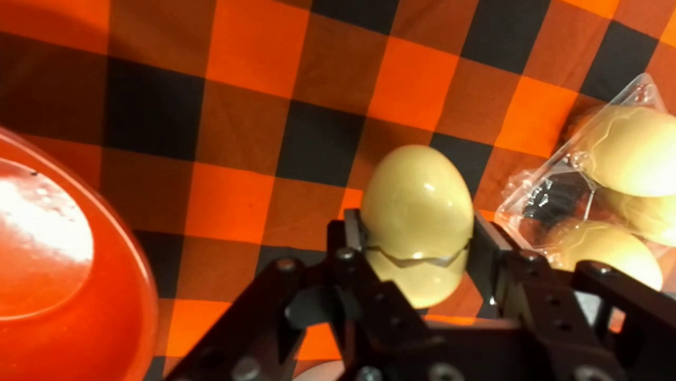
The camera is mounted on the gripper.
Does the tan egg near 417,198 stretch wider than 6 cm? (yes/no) no
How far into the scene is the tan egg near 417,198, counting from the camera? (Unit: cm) 14.6 cm
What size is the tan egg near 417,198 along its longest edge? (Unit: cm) 6.6 cm
